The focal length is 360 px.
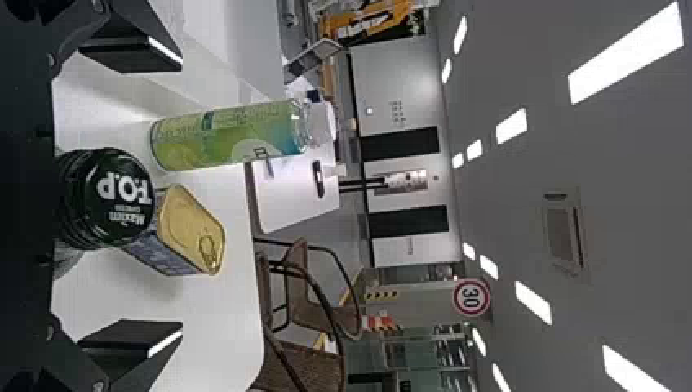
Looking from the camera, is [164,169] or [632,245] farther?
[632,245]

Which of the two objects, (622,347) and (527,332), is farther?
(527,332)

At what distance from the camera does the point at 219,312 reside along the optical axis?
45.3 cm

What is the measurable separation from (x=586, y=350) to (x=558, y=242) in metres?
1.07

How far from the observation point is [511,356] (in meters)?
6.10

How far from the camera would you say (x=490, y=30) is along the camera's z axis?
552.5 centimetres

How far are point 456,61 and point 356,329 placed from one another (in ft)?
25.82

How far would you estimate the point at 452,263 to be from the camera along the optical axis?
1051.7 centimetres

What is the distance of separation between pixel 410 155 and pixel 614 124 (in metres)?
8.17

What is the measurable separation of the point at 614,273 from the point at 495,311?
458.2 cm

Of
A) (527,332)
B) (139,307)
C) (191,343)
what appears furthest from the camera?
(527,332)

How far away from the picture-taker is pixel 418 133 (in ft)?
35.19

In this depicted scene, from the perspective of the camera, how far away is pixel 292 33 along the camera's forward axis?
434.7 cm

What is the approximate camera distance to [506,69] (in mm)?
4961

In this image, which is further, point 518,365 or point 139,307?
point 518,365

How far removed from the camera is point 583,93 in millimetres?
2979

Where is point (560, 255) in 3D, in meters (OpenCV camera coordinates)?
(2.214, 0.650, 3.731)

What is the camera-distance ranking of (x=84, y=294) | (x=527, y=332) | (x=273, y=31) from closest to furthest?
(x=84, y=294) → (x=273, y=31) → (x=527, y=332)

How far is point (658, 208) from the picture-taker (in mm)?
2271

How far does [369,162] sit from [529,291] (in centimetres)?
678.5

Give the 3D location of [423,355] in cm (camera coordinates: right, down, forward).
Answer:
(213.1, 477.3, 1046.6)

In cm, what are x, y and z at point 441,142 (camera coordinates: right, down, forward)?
(268.9, -153.9, 1061.0)
